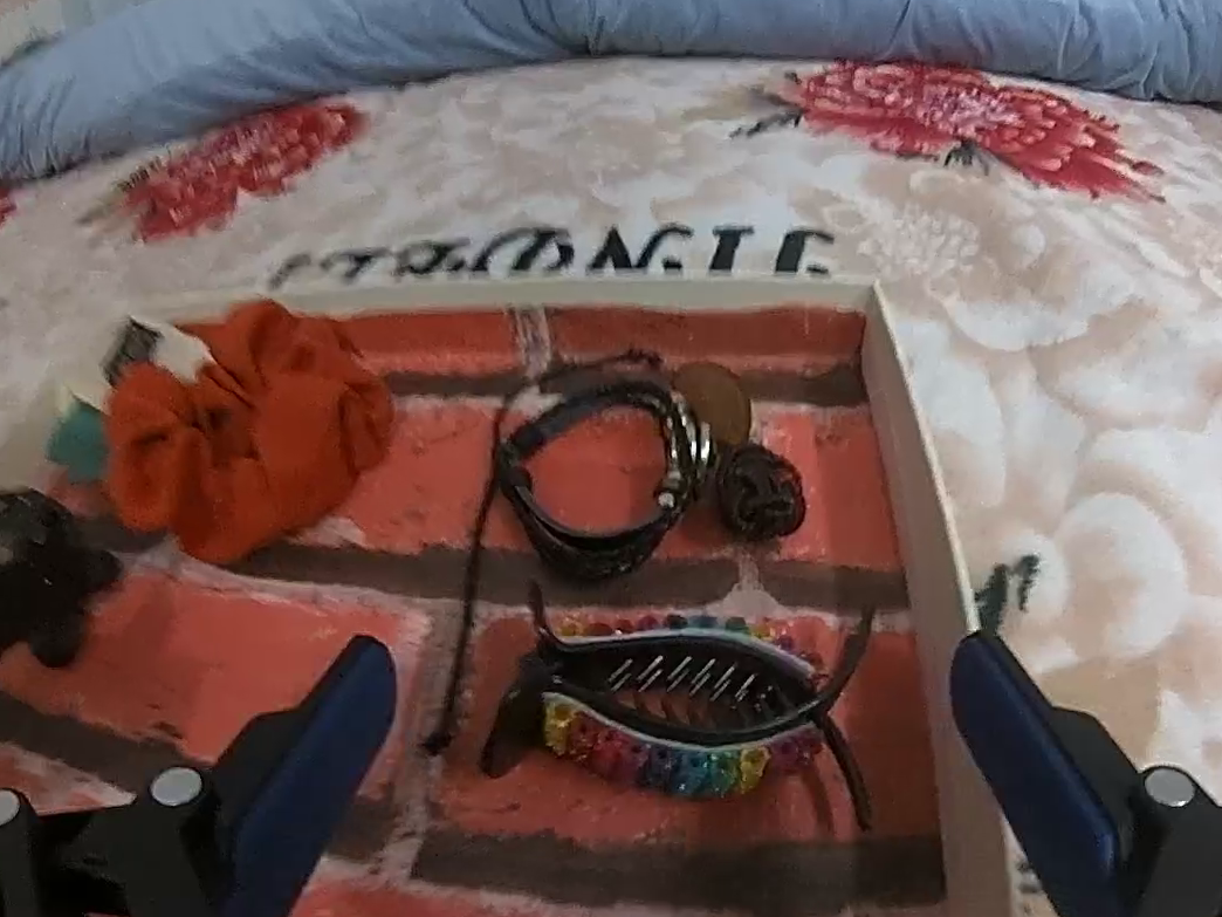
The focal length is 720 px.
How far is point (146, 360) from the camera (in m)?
0.23
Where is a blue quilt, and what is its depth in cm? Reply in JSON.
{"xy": [1151, 2], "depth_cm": 45.9}
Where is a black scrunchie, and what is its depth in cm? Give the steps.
Pixel: (761, 488)
Edges: (748, 442), (769, 539)
Span in the image = √((769 - 748)² + (539 - 442)²) = 99 px
Actual span ≈ 2.8 cm
Depth = focal length × actual span / span in the image = 720 × 2.8 / 99 = 20.4 cm
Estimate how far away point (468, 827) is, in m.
0.14
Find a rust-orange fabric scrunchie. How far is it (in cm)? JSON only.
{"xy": [228, 462], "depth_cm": 18.7}
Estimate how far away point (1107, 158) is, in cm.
39.3
